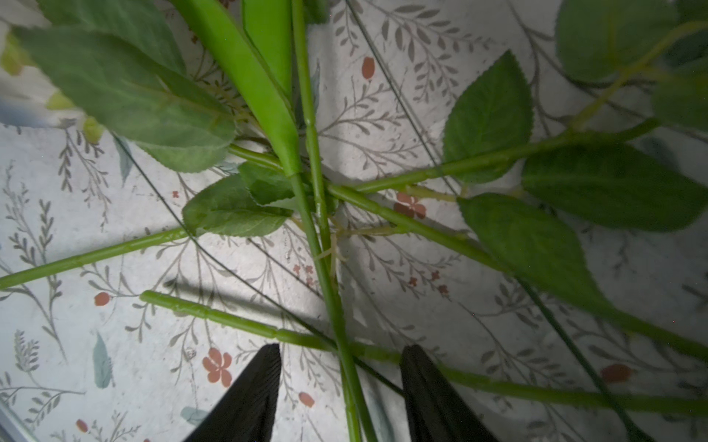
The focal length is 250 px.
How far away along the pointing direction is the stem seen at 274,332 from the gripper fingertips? 2.1 centimeters.
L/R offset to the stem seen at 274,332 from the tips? Left 3.4 centimeters.
